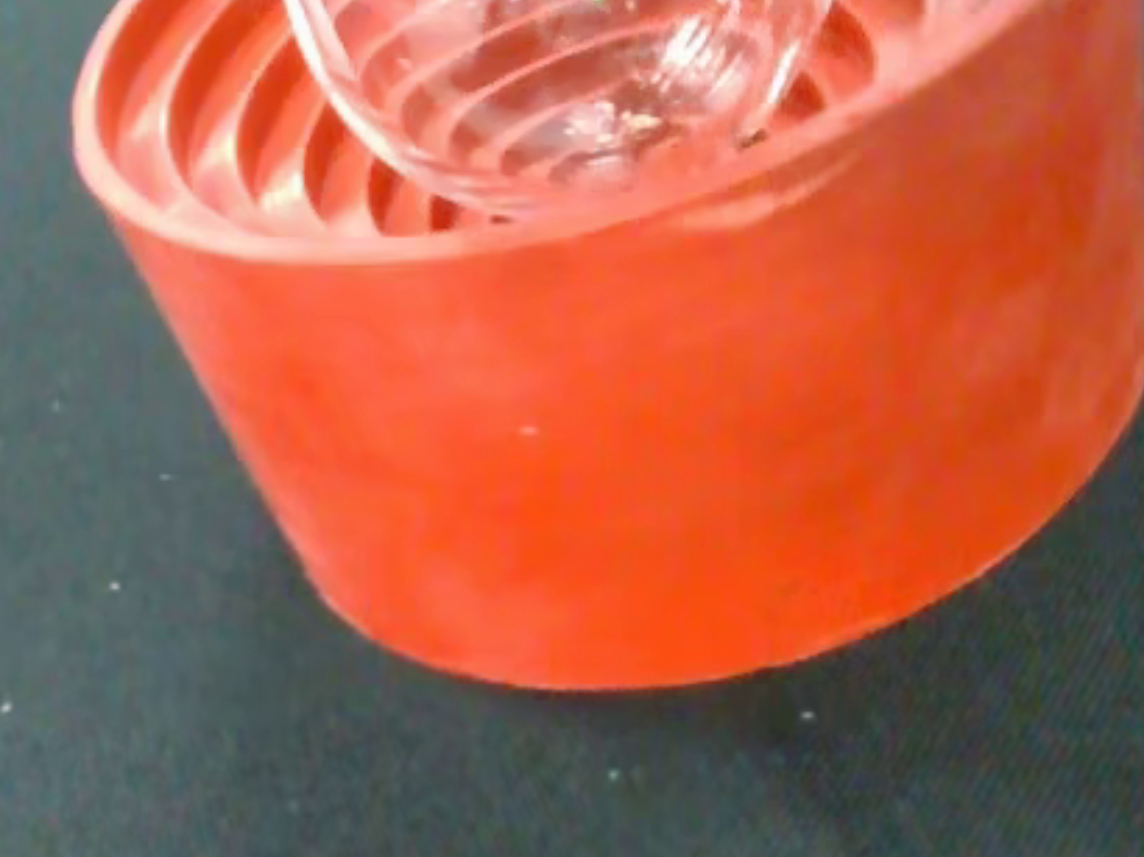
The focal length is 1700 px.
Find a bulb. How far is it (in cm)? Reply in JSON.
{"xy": [598, 18], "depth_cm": 14.9}
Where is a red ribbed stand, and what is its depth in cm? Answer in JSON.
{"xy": [698, 434], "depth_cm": 13.2}
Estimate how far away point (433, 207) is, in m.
0.161
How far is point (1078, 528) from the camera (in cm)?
15.0
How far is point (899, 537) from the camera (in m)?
0.142
